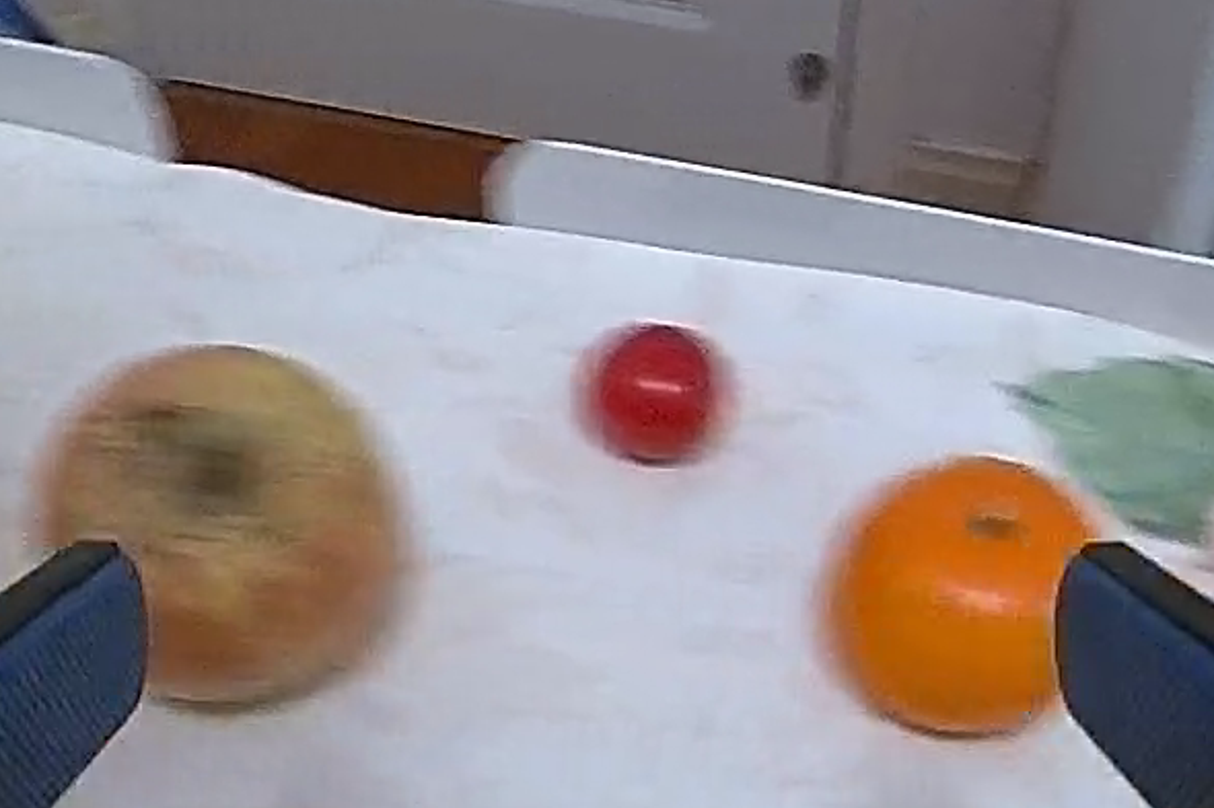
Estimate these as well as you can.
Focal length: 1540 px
Does a tool sliding straight from the orange near 953,564 to the red fruit near 655,387 move toward the image's right edge? no
Pushing the orange near 953,564 from its right side in the image, would it travel toward the edge or the middle of the photo? the middle
